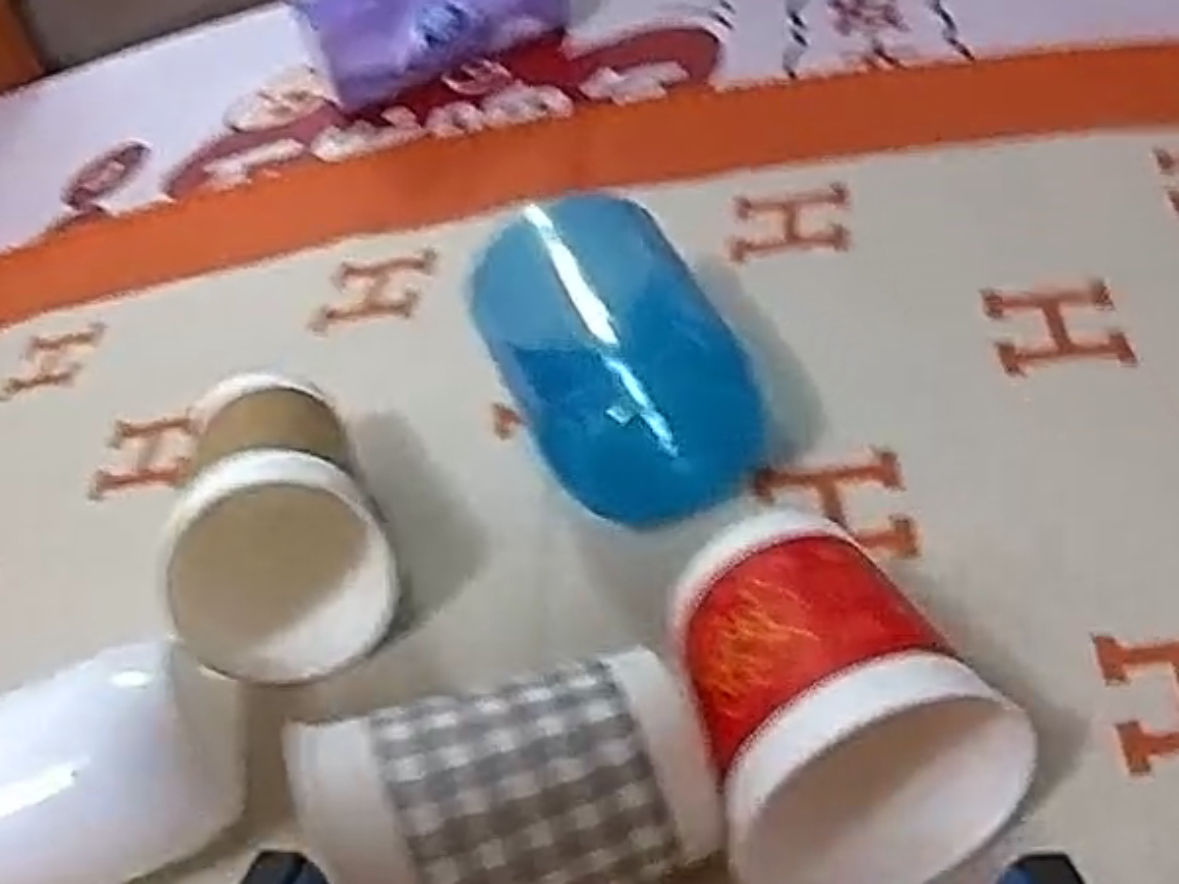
**Suppose the picture is mirrored top-to-bottom. Is the white cup at (x=116, y=759) then to the right or left of the blue plastic cup at (x=639, y=403)?**
left

**Which way would you flick the grey checked paper cup at (x=498, y=820), right or left from the camera's view, to shrink its gap to the red cup at (x=869, y=706)?**
right

**If we cropped this photo down to only its right half, would the red cup at (x=869, y=706) still be in it?**
yes

**If the grey checked paper cup at (x=498, y=820) tows the white cup at (x=116, y=759) behind it, which way is the pair heading in the image, right or left?**
right

**If the red cup at (x=869, y=706) is ranked as less distant from the camera than the blue plastic cup at (x=639, y=403), is that ranking correct or wrong?**
correct

